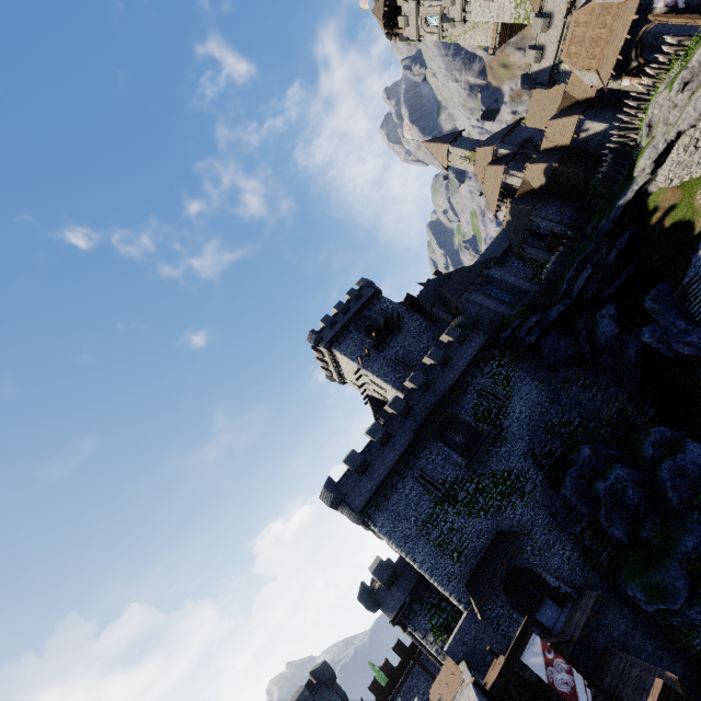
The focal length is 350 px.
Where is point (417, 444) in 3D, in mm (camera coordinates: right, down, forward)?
(5579, 7757, 29031)

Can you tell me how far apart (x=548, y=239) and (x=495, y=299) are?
33.1 ft

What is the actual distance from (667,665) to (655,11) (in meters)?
43.8

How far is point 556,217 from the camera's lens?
35562 millimetres

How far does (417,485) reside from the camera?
27.7 metres

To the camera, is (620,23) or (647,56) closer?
(620,23)

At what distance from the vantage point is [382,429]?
29531 millimetres

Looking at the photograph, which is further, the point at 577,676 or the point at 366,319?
the point at 366,319

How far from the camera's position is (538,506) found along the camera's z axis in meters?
25.5

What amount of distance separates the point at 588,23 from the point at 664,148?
1333cm

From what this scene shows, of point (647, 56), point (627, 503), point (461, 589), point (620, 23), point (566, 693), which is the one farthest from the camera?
point (647, 56)

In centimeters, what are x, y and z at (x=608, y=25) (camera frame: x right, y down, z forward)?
(2042, -2571, 2775)

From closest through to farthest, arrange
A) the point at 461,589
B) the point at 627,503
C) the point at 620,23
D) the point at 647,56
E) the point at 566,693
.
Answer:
the point at 566,693 → the point at 627,503 → the point at 461,589 → the point at 620,23 → the point at 647,56

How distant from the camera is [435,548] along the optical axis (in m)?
25.3

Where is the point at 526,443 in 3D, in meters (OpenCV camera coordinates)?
(14.00, 7.37, 27.92)

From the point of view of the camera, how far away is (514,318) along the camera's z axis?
108 feet

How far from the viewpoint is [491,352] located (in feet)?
106

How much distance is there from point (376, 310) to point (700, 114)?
101 ft

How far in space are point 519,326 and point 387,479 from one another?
18.1m

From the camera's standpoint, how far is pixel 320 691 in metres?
32.0

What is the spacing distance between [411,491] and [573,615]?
1191 centimetres

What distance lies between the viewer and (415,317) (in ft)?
140

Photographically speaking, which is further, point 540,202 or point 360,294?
point 360,294
